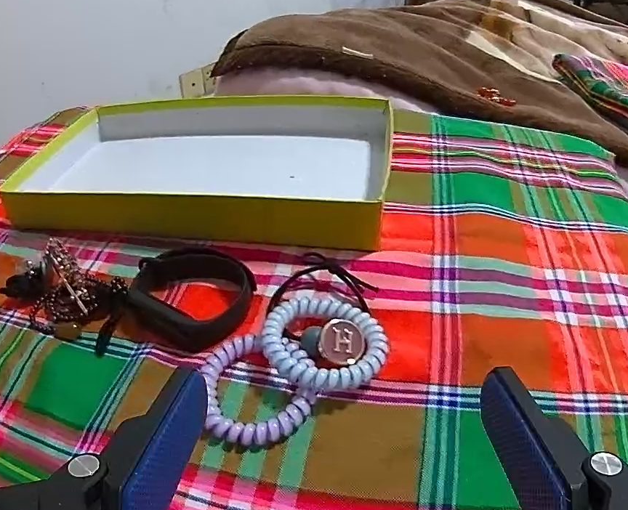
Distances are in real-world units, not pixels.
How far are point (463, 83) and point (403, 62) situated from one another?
8.9 centimetres

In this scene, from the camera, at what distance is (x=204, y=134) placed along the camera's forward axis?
37.9 cm

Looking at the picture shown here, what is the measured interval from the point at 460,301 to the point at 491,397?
4.53 inches

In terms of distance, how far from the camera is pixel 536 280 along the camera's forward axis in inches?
8.74

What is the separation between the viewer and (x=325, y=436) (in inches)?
6.53

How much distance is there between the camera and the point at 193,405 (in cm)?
10.6

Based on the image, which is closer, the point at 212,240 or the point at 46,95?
the point at 212,240

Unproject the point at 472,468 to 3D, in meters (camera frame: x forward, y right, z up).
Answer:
(0.149, 0.060, -0.082)

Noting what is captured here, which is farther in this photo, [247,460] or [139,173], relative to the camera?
[139,173]

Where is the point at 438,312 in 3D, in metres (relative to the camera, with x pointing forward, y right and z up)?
(0.210, 0.060, -0.028)

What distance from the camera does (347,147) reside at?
343mm

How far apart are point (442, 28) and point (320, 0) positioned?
3.737ft

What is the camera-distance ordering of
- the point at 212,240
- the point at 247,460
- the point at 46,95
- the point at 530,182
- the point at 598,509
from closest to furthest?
the point at 598,509, the point at 247,460, the point at 212,240, the point at 530,182, the point at 46,95

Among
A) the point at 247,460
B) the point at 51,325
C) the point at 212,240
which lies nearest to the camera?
the point at 247,460

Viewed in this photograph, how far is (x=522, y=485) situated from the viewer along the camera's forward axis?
0.080 meters

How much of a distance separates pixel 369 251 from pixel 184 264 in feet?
0.334

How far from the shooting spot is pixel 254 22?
134.2 cm

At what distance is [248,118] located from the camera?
1.204 ft

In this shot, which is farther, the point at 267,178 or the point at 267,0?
the point at 267,0

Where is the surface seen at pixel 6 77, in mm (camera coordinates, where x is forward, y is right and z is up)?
(769, -690, 394)

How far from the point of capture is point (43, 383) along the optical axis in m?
0.186

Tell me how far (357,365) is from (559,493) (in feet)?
0.381

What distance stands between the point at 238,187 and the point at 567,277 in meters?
0.219
